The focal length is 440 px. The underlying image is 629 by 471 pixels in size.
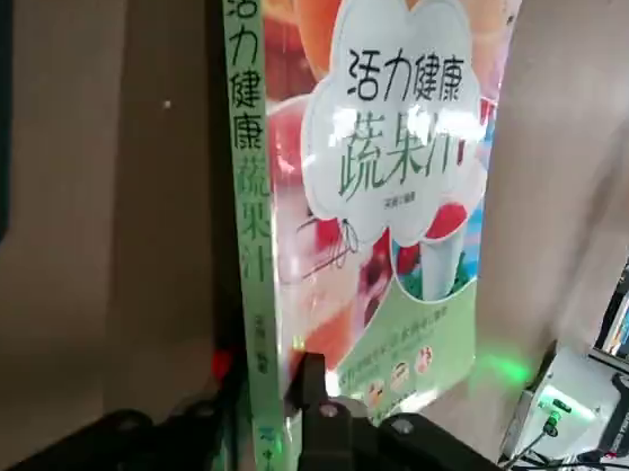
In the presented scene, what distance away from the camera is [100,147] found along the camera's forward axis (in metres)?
0.11

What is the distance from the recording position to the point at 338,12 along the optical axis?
123 millimetres

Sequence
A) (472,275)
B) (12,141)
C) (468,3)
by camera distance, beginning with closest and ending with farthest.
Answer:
1. (12,141)
2. (468,3)
3. (472,275)

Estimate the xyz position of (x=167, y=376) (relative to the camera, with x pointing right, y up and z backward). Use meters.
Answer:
(-0.051, -0.049, -0.151)

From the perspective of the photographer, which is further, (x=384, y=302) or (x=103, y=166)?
(x=384, y=302)

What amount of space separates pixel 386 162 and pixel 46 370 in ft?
0.41

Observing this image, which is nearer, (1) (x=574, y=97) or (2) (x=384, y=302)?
(2) (x=384, y=302)

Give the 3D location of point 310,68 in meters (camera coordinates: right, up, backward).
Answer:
(-0.001, 0.046, -0.120)

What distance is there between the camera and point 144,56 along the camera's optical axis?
111 mm

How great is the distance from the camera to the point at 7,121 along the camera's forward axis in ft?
0.31

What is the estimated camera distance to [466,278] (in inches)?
8.96

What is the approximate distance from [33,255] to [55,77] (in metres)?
0.04

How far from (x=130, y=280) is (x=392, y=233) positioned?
9.6 cm

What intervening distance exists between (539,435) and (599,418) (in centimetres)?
9.6

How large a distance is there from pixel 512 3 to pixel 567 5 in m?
0.15

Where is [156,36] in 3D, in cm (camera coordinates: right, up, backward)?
(-4.1, 5.2, -11.1)

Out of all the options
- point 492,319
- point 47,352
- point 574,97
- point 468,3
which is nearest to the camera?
point 47,352

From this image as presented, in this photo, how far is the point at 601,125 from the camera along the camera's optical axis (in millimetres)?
502

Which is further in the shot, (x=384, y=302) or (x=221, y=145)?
(x=384, y=302)

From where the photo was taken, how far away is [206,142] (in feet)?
0.43

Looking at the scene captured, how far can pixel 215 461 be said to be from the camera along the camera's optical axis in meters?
0.10

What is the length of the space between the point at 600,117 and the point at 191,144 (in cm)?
51.7

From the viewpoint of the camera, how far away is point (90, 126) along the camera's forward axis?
107 millimetres
